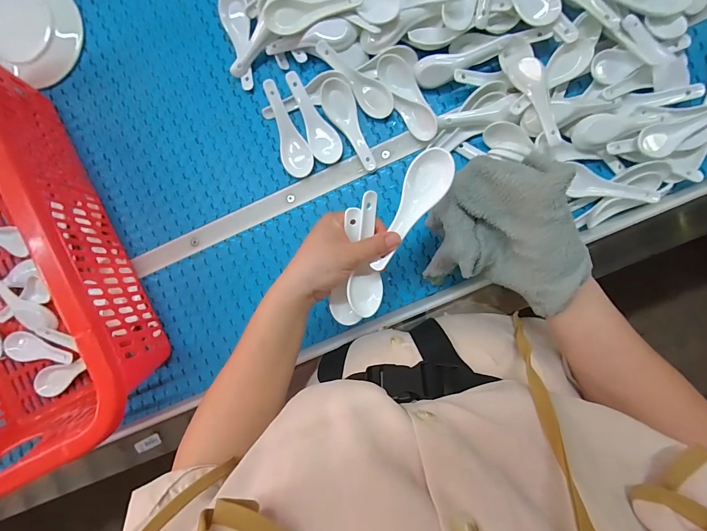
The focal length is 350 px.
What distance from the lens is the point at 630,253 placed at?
452 mm

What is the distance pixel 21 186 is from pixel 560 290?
523 mm

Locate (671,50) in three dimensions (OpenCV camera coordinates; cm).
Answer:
(39.5, -26.7, 43.5)

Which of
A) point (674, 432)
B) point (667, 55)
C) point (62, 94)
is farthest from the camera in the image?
point (62, 94)

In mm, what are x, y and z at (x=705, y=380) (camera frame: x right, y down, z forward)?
(1181, 385, 1175)

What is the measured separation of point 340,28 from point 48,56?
42.4 cm

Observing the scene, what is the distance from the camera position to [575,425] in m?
0.208

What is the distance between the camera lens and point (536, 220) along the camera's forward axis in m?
0.312

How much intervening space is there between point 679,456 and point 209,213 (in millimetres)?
527

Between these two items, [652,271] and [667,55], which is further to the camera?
[652,271]

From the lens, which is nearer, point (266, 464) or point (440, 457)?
point (440, 457)

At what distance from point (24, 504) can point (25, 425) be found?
0.362 ft

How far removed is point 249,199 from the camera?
502mm

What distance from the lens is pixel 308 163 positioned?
0.487 metres

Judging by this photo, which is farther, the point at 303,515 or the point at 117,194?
the point at 117,194

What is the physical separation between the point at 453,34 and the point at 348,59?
0.136 m

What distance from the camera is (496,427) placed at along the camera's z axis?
0.697ft

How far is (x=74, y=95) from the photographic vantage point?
1.694 ft

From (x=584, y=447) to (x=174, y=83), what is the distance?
61.4 cm

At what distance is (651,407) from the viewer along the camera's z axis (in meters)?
0.300

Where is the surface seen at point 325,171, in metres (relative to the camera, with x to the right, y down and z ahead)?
(-0.040, -0.132, 0.493)

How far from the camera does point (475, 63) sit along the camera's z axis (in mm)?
450

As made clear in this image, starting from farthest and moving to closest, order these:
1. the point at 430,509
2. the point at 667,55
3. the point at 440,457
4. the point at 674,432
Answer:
1. the point at 667,55
2. the point at 674,432
3. the point at 440,457
4. the point at 430,509
